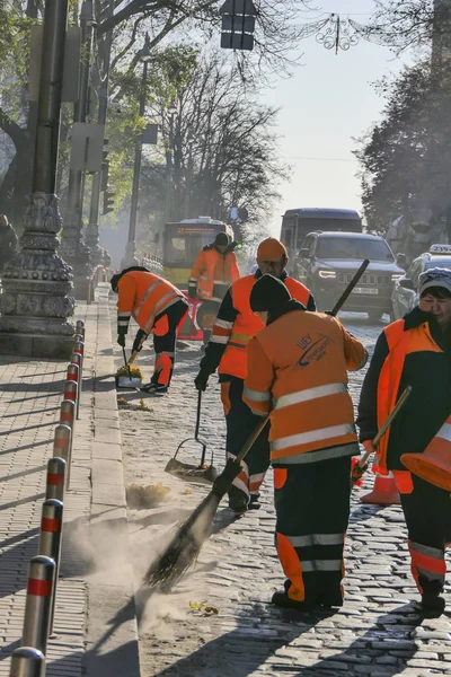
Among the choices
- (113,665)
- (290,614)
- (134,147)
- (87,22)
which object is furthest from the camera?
(134,147)

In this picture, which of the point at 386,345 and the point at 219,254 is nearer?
the point at 386,345

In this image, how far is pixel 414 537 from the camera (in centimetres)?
680

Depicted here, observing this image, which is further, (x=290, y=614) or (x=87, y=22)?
(x=87, y=22)

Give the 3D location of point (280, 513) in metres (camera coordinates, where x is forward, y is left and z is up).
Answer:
(6.77, -0.25, -0.79)

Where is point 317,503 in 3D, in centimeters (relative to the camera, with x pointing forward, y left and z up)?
(670, -41, -73)

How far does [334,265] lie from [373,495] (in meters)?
21.5

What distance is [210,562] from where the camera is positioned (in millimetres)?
7668

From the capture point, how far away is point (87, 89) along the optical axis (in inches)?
1153

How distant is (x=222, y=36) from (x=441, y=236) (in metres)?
48.5

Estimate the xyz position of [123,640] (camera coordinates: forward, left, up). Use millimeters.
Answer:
(5500, 372, -1100)

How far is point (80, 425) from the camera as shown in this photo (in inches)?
446

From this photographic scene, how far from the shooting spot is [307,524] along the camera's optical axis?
6.68 m

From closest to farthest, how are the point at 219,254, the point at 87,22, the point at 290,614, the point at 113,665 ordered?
the point at 113,665
the point at 290,614
the point at 219,254
the point at 87,22

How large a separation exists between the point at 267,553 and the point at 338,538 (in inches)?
51.3

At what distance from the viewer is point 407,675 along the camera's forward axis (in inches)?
227

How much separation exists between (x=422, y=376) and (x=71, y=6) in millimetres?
27011

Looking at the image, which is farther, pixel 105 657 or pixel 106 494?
pixel 106 494

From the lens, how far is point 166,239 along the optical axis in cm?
3841

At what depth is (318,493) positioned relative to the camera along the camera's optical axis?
22.0 feet

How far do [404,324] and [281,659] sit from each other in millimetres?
1777

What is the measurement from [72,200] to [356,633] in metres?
26.3

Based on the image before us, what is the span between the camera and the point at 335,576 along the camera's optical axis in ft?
21.9
